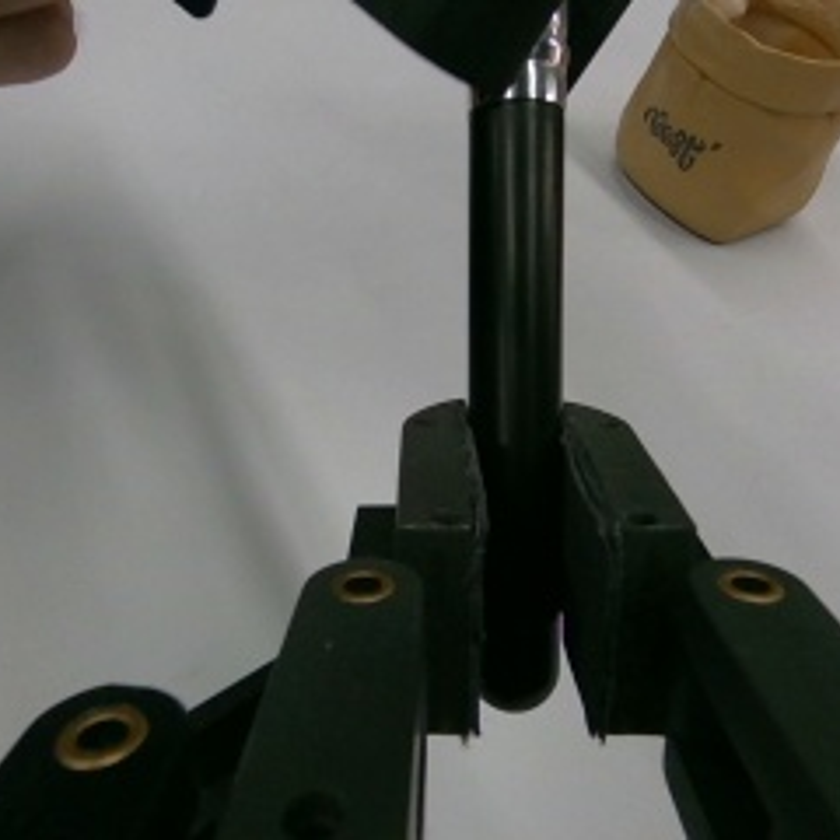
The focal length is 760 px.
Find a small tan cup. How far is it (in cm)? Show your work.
Pixel: (757, 85)
Opposite edges: (660, 51), (832, 152)
Apparent span = √((832 − 660)² + (152 − 51)²) = 199 px
Physical span ≈ 7.5 cm
Depth = focal length × physical span ÷ apparent span = 760 × 7.5 ÷ 199 = 28.6 cm
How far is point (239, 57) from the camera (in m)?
0.357
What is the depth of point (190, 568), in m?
0.194
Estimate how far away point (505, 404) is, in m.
0.085
